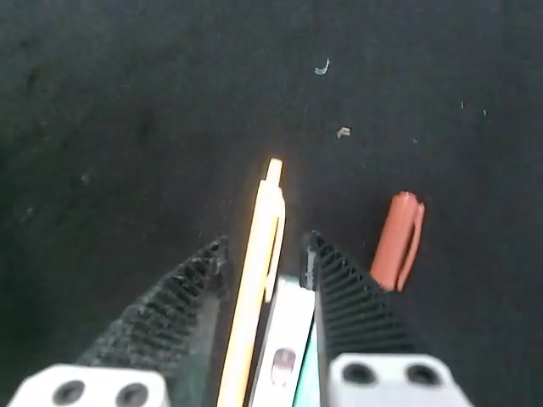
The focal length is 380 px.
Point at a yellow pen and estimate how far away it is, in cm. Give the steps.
Location: (260, 263)
Edge pixels: (240, 281), (273, 287)
Size in the image = √((273 - 240)² + (287 - 281)²) = 34 px
True size ≈ 1.5 cm
Distance from the camera = focal length · true size / size in the image = 380 · 1.5 / 34 = 16.8 cm
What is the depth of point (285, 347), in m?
0.17
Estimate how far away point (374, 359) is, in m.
0.08
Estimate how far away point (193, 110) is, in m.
0.17
